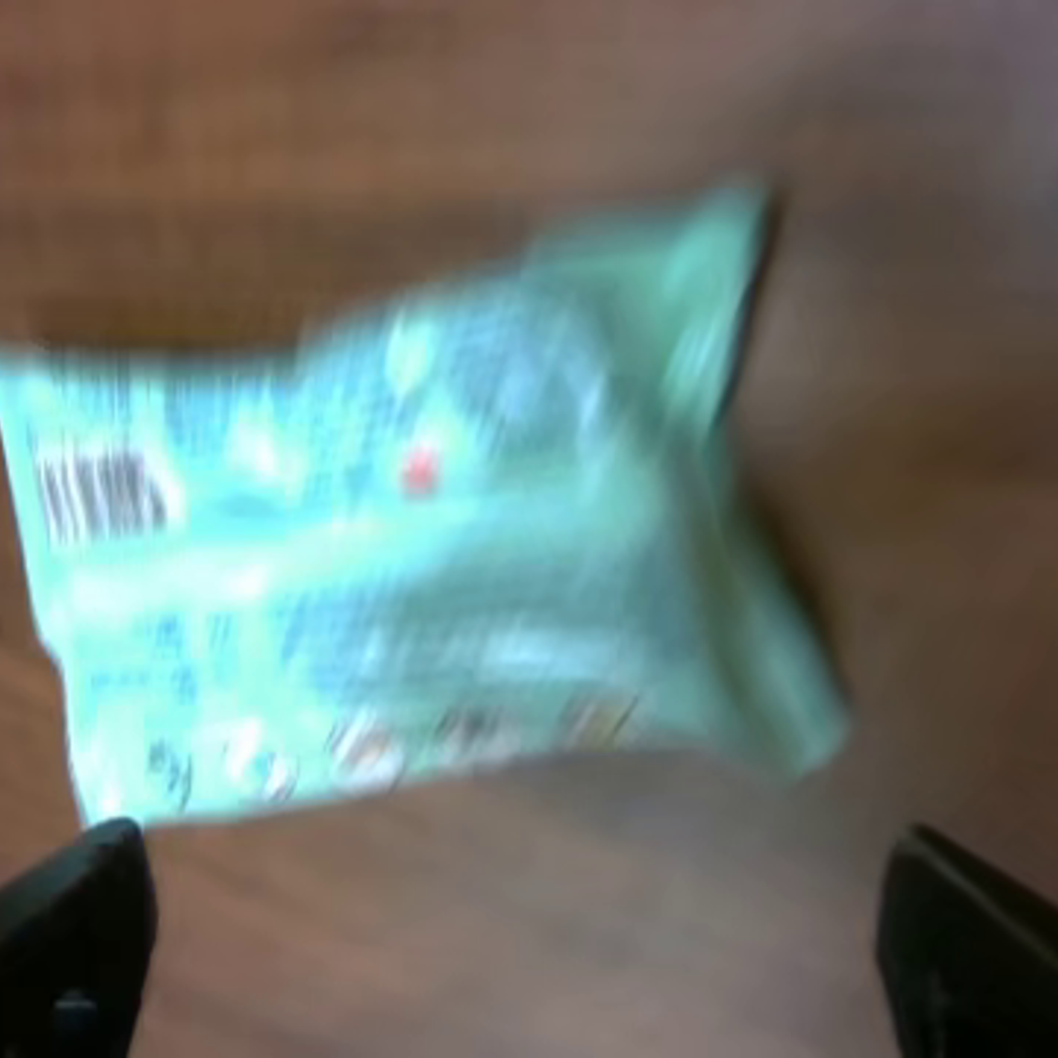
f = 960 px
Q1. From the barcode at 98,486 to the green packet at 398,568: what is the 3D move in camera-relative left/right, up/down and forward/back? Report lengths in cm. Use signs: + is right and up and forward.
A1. 5.1, -1.3, -1.5

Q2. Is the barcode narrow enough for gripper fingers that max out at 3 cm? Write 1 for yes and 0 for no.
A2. 1

